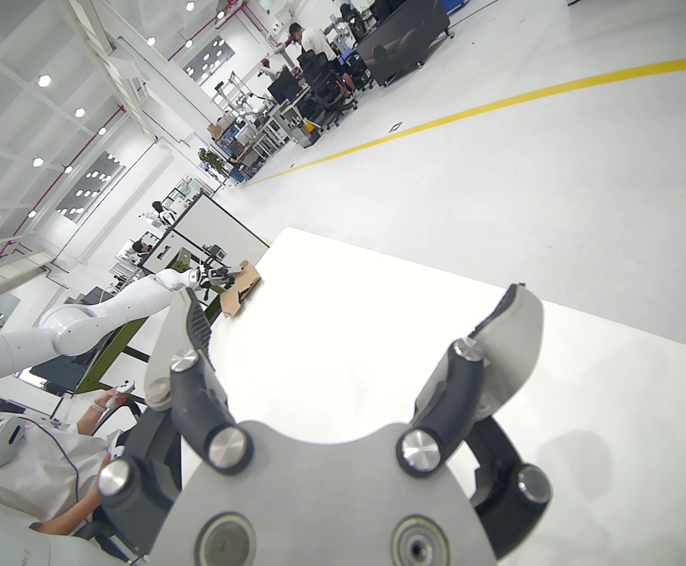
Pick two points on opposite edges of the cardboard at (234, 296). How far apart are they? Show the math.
Real size: about 17.1 cm
Endpoints: (223, 314), (253, 266)
Size in pixels = sqrt((253 - 223)^2 + (314 - 266)^2) = 57 px
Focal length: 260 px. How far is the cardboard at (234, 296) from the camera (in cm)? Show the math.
Distance = focal length * real size / size in pixels = 260 * 17.1 / 57 = 78.0 cm
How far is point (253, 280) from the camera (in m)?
0.763
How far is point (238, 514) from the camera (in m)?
0.045
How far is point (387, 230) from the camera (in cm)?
157.6
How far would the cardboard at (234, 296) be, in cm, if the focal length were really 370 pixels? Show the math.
Distance = focal length * real size / size in pixels = 370 * 17.1 / 57 = 111.0 cm
